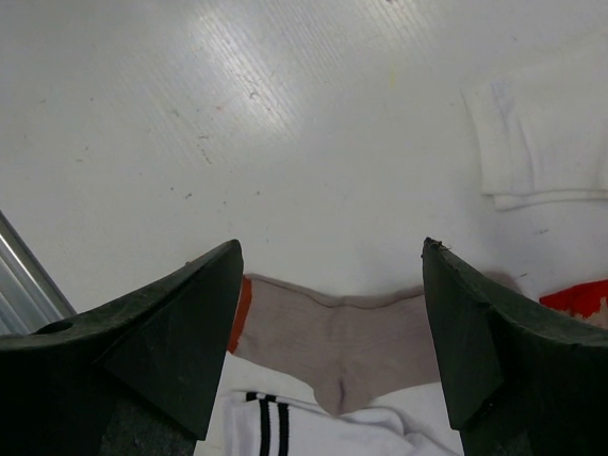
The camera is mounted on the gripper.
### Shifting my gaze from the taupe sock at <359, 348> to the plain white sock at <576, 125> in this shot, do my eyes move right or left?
right

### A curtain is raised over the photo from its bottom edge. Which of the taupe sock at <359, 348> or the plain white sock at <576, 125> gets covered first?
the taupe sock

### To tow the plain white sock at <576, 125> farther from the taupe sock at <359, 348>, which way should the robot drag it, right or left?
right

